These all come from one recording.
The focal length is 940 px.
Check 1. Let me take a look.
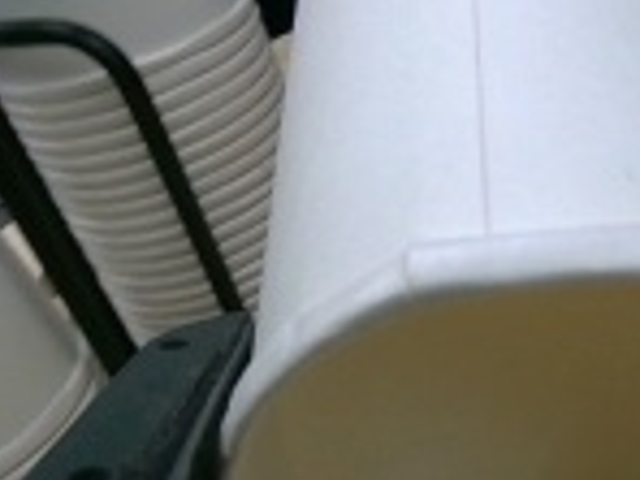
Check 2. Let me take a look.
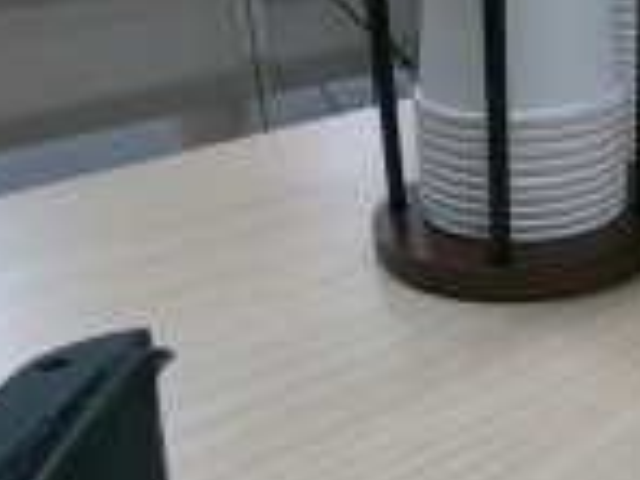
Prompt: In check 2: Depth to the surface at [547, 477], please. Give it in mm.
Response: about 214 millimeters

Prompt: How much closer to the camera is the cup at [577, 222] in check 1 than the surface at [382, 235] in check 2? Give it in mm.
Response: 274 millimeters

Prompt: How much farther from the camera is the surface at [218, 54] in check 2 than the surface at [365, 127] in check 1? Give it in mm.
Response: 1681 millimeters

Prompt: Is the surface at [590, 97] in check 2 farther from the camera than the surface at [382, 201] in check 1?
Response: yes

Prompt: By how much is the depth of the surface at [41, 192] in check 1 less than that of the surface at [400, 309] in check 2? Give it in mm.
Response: 77 millimeters

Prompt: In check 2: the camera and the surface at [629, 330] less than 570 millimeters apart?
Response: yes

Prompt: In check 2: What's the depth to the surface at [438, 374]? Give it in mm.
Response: about 263 millimeters

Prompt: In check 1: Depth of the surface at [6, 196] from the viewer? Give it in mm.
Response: about 217 millimeters

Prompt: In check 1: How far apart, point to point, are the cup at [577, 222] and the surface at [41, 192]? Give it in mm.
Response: about 187 millimeters

